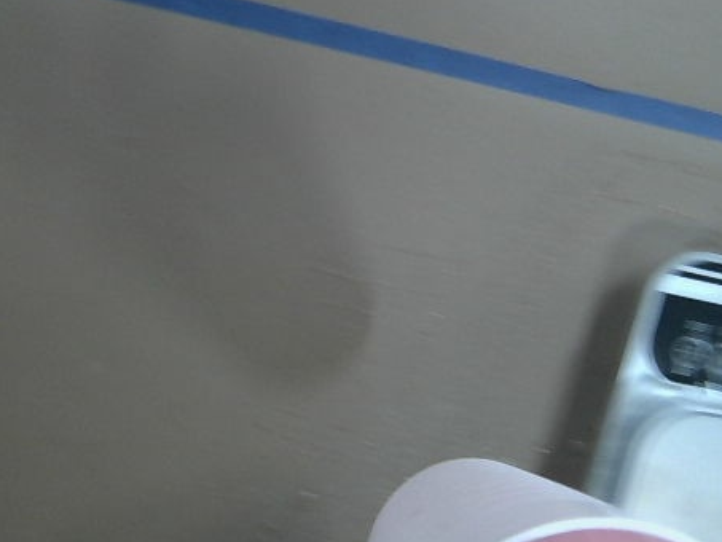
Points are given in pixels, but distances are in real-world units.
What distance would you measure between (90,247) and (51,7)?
0.274 feet

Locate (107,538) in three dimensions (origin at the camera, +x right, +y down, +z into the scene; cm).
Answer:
(-9.7, 10.2, 28.0)

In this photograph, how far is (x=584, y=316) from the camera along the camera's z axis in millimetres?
301

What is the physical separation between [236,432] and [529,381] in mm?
118

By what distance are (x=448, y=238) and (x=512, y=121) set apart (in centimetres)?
5.0

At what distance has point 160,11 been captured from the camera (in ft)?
0.837

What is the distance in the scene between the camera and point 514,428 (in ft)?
0.994

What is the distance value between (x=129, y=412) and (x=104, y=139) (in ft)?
0.330

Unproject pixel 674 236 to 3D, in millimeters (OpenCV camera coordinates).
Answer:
(125, -14, 303)

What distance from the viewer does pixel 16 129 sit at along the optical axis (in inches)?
9.93

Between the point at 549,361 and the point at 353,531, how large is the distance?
4.10 inches

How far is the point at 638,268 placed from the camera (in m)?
0.302

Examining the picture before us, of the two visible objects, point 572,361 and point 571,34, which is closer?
point 571,34

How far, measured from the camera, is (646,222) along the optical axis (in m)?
0.300

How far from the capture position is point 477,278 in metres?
0.291

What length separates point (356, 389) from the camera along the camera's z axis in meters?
0.289

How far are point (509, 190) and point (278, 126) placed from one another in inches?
3.61

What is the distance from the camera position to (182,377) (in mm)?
276

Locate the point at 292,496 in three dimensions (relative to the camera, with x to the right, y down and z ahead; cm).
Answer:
(-2.7, 8.9, 29.1)

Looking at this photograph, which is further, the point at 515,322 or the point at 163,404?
the point at 515,322
